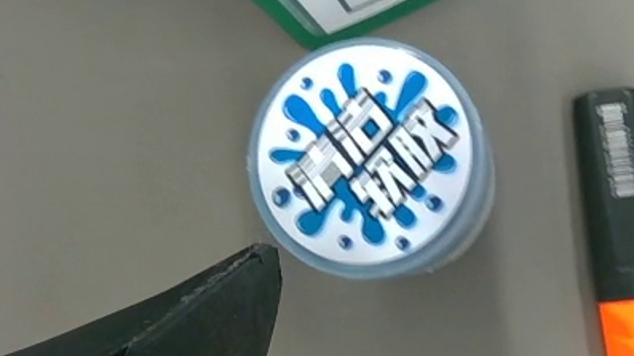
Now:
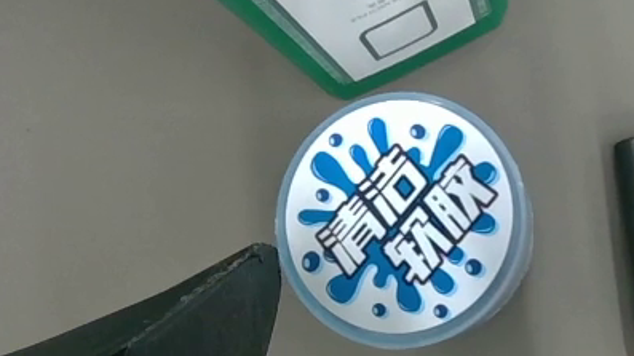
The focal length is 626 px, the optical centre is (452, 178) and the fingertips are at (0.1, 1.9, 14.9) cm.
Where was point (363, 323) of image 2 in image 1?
[329, 254]
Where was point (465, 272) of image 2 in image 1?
[426, 208]
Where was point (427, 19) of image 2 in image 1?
out of view
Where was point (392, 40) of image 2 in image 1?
out of view
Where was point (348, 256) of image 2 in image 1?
[317, 192]
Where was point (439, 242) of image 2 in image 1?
[402, 180]
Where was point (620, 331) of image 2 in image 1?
[574, 271]
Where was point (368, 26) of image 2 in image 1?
out of view
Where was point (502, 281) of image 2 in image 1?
[460, 217]
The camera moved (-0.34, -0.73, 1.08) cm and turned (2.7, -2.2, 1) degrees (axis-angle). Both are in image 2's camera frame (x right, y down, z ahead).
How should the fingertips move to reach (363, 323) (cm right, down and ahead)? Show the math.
Match in image 1: (329, 254)
Lens distortion: small
With the camera's turn undone = (329, 254) rotated by (-2.7, 2.2, -1) degrees = (355, 285)
Parallax in y = 285 - 323 = -38 px
Pixels from centre = 285 - 178 = 107 px
Depth = (focal length * move down - pixels from centre * move ahead) / parallax = (626 * (-0.73) - 107 * 1.08) / (-38) = (-456.98 - 115.56) / (-38) = -572.54 / (-38) = 15.1 cm
Right of the camera = (x - centre x) * depth / focal length = (363 - 452) * 15.1 / 626 = -2.1 cm
Down from the camera = (y - centre y) * depth / focal length = (323 - 178) * 15.1 / 626 = 3.5 cm
From the fingertips = (right, down, depth) - fingertips = (-2.1, 3.5, 15.1) - (0.1, 1.9, 14.9) = (-2.2, 1.6, 0.2) cm
Would closing now pinch that exact spot? maybe
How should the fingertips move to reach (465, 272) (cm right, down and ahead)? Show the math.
Match in image 1: (426, 208)
Lens distortion: small
With the camera's turn undone = (426, 208) rotated by (-2.7, 2.2, -1) degrees = (451, 238)
Parallax in y = 238 - 272 = -34 px
Pixels from centre = 238 - 178 = 60 px
Depth = (focal length * move down - pixels from centre * move ahead) / parallax = (626 * (-0.73) - 60 * 1.08) / (-34) = (-456.98 - 64.8) / (-34) = -521.78 / (-34) = 15.3 cm
Right of the camera = (x - centre x) * depth / focal length = (465 - 452) * 15.3 / 626 = 0.3 cm
Down from the camera = (y - centre y) * depth / focal length = (272 - 178) * 15.3 / 626 = 2.3 cm
From the fingertips = (right, down, depth) - fingertips = (0.3, 2.3, 15.3) - (0.1, 1.9, 14.9) = (0.2, 0.4, 0.4) cm
Would closing now pinch that exact spot? yes
